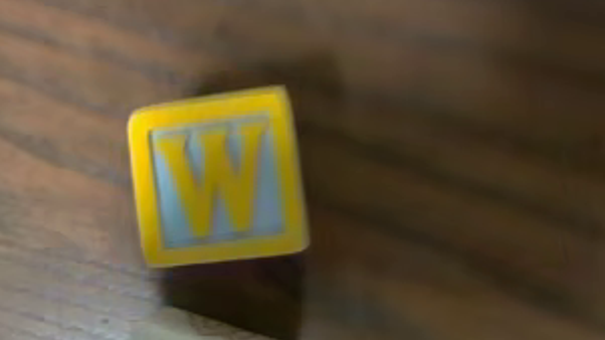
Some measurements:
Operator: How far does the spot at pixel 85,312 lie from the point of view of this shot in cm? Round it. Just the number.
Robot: 15
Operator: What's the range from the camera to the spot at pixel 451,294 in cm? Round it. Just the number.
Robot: 15
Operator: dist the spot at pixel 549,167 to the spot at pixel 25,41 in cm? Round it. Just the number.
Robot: 12
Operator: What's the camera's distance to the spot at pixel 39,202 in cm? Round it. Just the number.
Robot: 15
